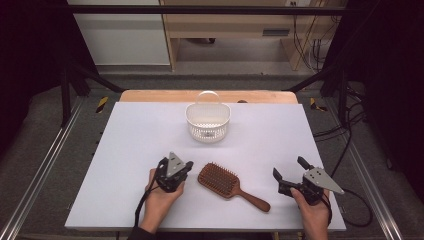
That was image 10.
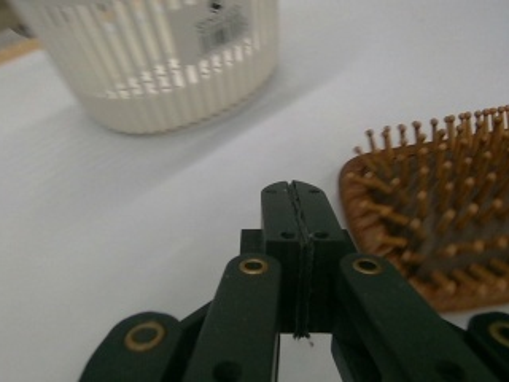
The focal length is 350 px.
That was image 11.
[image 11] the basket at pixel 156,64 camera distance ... 18cm
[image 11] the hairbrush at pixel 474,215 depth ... 13cm
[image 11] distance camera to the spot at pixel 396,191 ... 14cm
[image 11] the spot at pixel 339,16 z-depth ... 30cm
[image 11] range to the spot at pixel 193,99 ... 21cm
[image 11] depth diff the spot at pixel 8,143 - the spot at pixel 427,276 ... 11cm
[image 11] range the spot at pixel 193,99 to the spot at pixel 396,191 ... 13cm
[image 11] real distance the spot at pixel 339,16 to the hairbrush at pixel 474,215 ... 24cm
